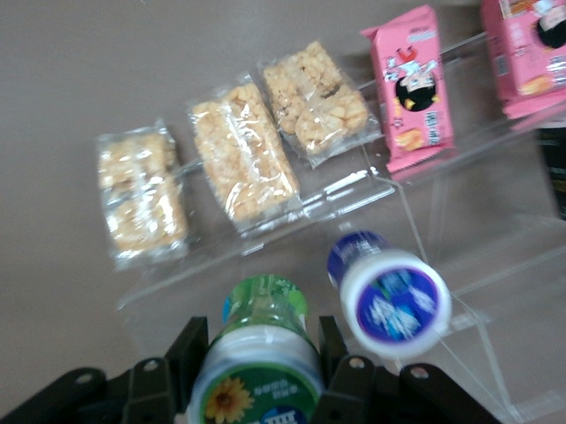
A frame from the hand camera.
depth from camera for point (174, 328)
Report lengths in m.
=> 0.351 m
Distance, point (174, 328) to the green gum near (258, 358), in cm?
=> 26.4 cm
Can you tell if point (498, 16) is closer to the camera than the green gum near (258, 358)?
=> no
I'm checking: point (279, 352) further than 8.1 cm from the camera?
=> yes
